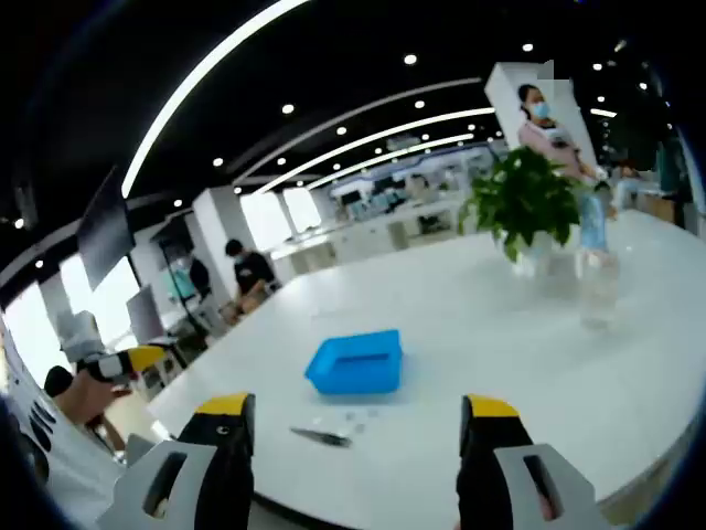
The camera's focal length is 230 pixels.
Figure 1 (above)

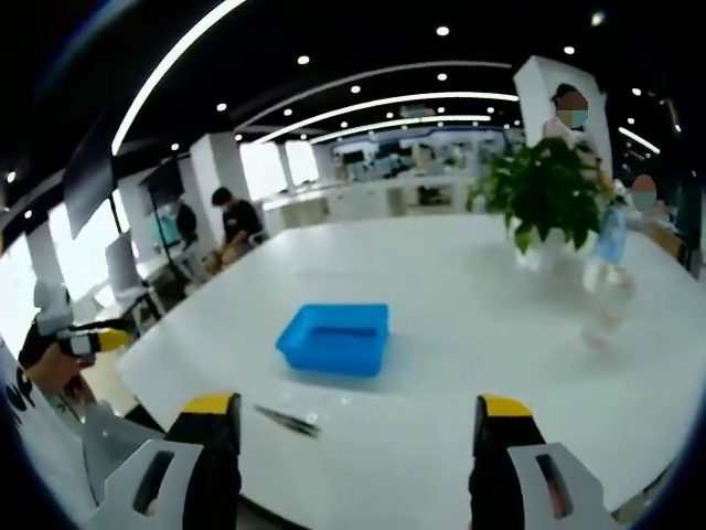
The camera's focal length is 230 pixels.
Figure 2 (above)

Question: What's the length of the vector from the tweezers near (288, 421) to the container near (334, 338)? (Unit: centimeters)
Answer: 18.0 cm

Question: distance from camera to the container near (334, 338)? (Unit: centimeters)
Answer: 42.3 cm

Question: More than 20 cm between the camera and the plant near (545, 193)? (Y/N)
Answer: Y

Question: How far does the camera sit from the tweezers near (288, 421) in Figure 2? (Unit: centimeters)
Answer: 27.9 cm

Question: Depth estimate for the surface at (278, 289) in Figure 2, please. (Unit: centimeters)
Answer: 65.4 cm

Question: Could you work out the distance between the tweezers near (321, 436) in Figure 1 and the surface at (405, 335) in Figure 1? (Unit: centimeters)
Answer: 23.7 cm

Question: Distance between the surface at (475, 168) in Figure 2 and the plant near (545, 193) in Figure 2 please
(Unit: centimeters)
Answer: 277.8 cm

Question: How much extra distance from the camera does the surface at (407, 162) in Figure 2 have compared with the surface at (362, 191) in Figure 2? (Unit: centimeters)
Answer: 203.2 cm

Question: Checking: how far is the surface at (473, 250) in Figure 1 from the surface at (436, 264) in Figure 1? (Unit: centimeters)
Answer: 12.9 cm

